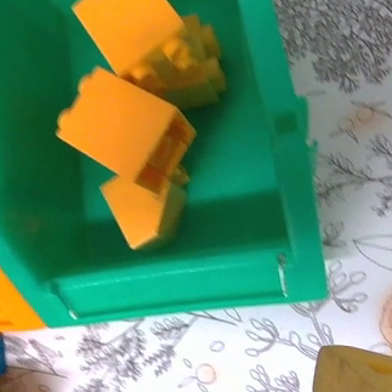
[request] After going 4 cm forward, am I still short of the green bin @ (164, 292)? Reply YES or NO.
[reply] YES
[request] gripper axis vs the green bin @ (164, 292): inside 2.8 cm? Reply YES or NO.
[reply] NO
